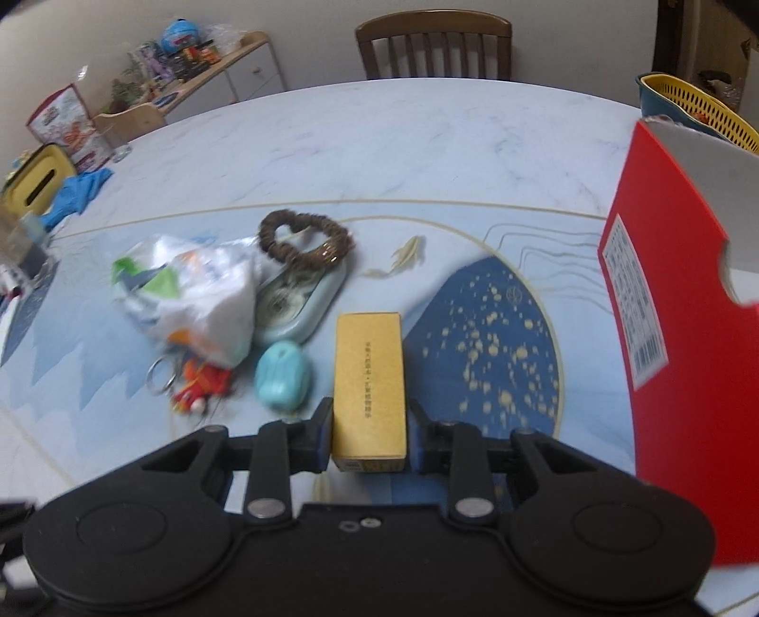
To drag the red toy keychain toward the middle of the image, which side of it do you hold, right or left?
Right.

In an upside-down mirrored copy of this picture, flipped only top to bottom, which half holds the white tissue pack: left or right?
Left.

